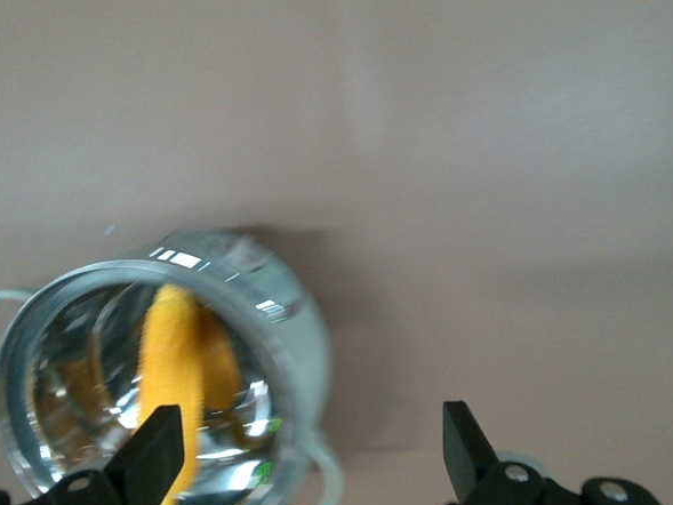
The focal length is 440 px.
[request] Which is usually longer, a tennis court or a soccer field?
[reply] A soccer field
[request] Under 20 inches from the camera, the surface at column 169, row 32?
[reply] Yes.
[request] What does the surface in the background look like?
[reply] It is a plain, smooth, beige-grey surface with soft shadows and faint reflections.
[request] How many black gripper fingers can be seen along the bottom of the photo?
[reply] Two
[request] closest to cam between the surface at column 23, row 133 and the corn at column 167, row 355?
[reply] corn at column 167, row 355
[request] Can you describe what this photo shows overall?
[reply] A shiny metal pot with light-colored handles is at the lower left, with a long yellow object inside it that looks like corn. Black gripper fingers reach in from the bottom edge. The rest of the view is mostly empty.
